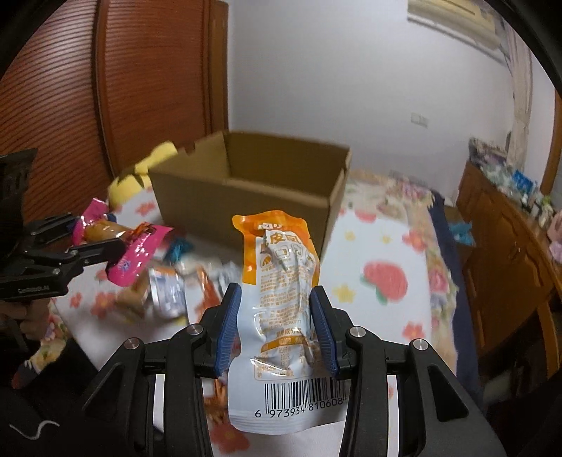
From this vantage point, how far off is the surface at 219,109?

The camera is 76.5 inches from the surface at 219,109.

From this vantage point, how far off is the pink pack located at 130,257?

The camera is 5.7 inches from the pink pack located at 130,257.

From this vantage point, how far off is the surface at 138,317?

The camera is 9.4 inches from the surface at 138,317.

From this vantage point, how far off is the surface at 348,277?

The camera is 12.0 inches from the surface at 348,277.

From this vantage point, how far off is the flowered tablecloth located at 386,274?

The camera is 12.0 inches from the flowered tablecloth located at 386,274.

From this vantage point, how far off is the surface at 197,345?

The camera is 2.8 inches from the surface at 197,345.

